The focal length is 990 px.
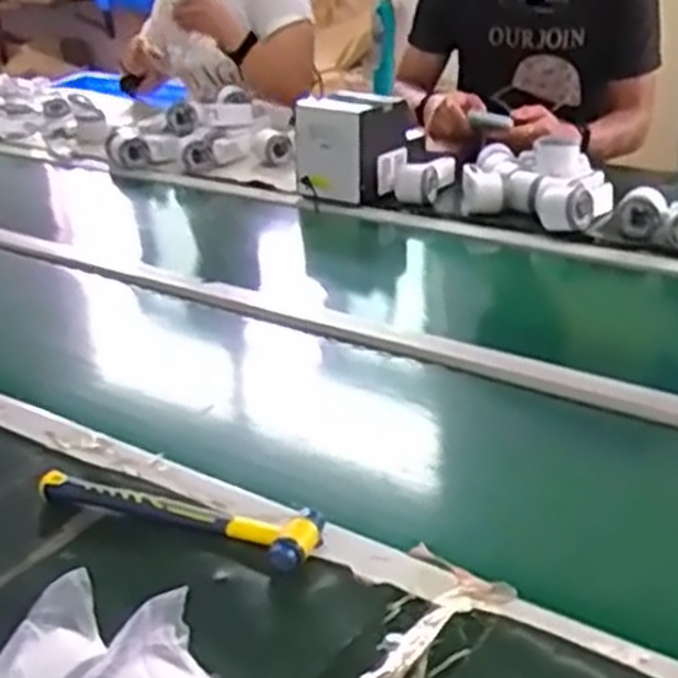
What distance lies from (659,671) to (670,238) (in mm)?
768

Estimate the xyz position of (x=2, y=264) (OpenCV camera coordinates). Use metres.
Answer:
(-0.522, -0.115, 1.518)

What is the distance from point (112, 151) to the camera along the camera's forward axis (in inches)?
67.11

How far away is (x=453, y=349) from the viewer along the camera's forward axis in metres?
1.01

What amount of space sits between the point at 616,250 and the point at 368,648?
0.76m

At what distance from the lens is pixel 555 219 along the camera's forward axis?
1323 mm

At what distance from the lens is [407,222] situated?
145.6 cm

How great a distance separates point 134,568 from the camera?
721 millimetres

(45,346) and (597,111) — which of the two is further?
(597,111)

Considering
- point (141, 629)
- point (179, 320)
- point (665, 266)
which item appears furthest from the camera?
point (179, 320)

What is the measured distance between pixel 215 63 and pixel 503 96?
583mm

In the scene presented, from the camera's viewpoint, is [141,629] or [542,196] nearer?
[141,629]

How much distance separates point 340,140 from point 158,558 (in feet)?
2.83

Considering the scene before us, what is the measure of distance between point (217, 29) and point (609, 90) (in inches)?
29.44

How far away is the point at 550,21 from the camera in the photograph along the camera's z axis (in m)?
1.74

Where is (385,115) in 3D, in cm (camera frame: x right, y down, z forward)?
(6.8, -32.6, 144.8)

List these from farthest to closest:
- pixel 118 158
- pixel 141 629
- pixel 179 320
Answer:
1. pixel 179 320
2. pixel 118 158
3. pixel 141 629

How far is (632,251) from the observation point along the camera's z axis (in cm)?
126.4

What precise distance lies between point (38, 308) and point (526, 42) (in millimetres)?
979

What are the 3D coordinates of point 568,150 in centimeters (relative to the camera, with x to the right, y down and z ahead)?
(33.2, -27.3, 144.3)

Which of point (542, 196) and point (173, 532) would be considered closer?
point (173, 532)

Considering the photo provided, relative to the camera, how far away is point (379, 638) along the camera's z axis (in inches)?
25.77

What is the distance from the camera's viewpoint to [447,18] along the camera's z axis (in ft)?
6.09
